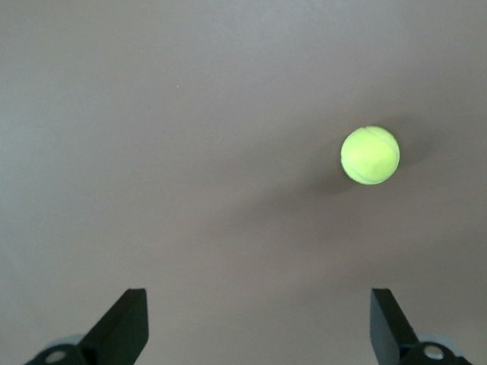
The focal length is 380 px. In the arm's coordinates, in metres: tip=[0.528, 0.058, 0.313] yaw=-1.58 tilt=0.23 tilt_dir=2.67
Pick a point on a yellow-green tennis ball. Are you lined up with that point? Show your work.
Yellow-green tennis ball: at (371, 152)
Where the gripper would land: (301, 128)
Offset right in the picture ≈ 0.077 m
Offset up in the picture ≈ -0.013 m
Picture right, in the arm's axes = (cos(yaw), sin(yaw)) = (cos(-1.58), sin(-1.58)) = (-0.009, -1.000)
Picture up, in the arm's axes = (-sin(yaw), cos(yaw)) = (1.000, -0.009)
Move = offset right × picture right + offset up × picture up = 0.077 × (-0.009, -1.000) + (-0.013) × (1.000, -0.009) = (-0.014, -0.077) m
Target = tip + move = (0.528, 0.058) + (-0.014, -0.077) = (0.514, -0.019) m
Distance to move = √((-0.014)² + (-0.077)²) = 0.078 m
Lined up (within 0.02 m)? 0.078 ≥ 0.02, so no
